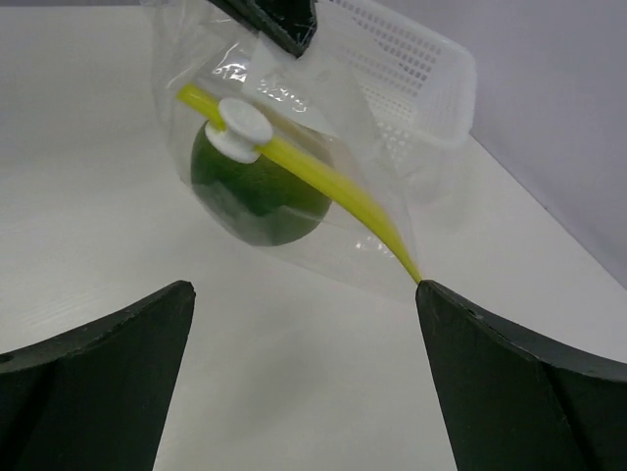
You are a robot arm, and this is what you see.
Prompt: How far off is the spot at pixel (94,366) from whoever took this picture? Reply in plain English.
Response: 82 millimetres.

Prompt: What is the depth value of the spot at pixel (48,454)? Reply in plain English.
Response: I'd estimate 69 millimetres.

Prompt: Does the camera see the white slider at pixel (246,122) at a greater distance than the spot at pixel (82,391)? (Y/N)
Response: Y

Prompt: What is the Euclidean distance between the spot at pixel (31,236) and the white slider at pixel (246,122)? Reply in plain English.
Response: About 316 millimetres apart.

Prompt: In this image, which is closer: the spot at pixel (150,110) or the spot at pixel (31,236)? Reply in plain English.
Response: The spot at pixel (31,236) is closer to the camera.

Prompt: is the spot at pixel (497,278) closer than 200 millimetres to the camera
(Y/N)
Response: N

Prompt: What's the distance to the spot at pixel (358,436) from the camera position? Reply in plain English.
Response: The camera is 312 millimetres from the spot at pixel (358,436).

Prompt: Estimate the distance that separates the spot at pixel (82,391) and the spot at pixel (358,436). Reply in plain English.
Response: 281 millimetres or so.

